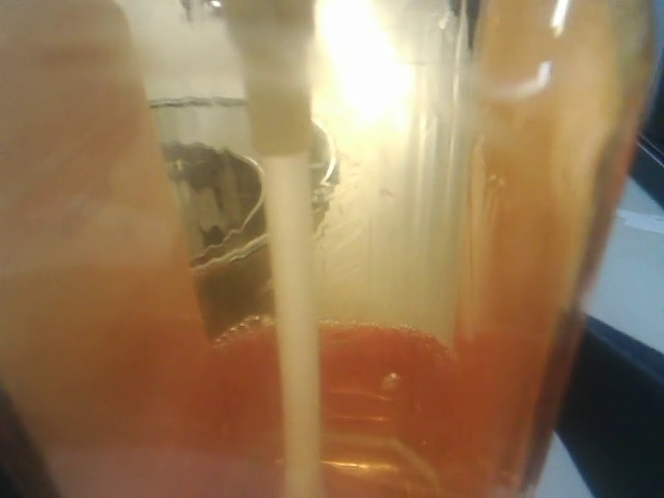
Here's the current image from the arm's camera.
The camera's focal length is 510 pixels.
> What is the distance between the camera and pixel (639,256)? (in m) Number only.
0.314
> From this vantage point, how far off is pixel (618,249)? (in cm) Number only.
32.1
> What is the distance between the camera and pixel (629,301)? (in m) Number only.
0.283
